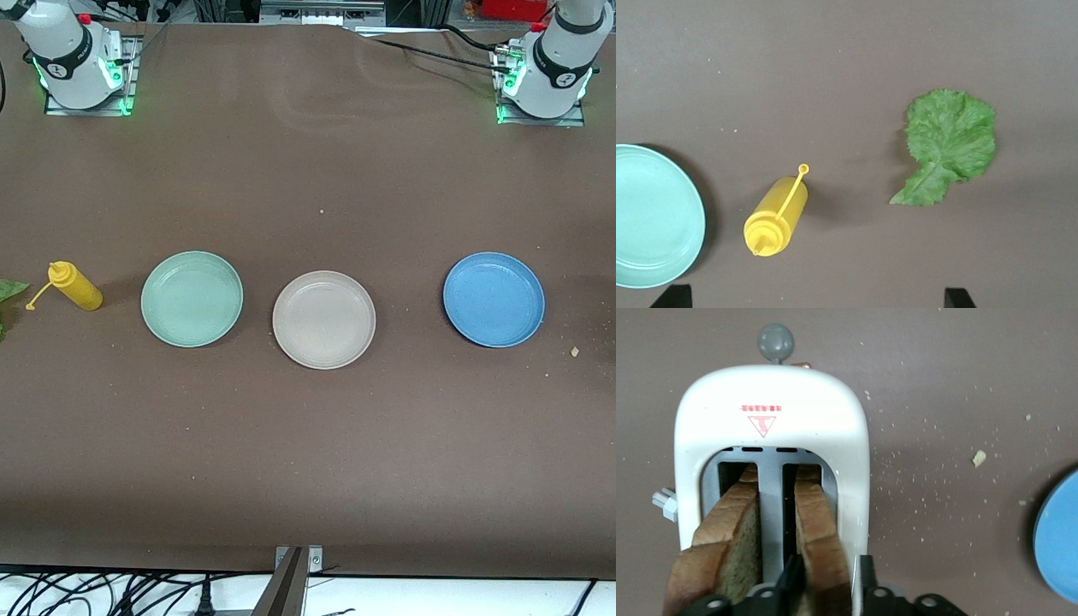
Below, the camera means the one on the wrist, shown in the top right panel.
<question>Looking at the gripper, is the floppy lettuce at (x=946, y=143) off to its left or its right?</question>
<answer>right</answer>
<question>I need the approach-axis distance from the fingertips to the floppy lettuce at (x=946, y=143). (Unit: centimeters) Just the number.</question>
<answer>37.9</answer>
